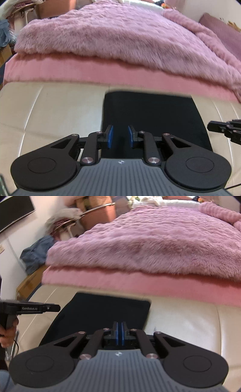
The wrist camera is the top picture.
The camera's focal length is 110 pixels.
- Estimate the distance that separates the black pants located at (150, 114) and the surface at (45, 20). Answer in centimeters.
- approx. 43.2 cm
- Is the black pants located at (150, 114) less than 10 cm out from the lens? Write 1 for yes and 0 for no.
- 0
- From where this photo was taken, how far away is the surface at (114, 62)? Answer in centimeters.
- approx. 30.6 cm
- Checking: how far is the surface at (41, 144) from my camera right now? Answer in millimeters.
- approx. 171 mm
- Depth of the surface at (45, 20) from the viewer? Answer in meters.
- approx. 0.231 m
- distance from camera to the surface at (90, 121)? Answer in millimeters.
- approx. 223 mm
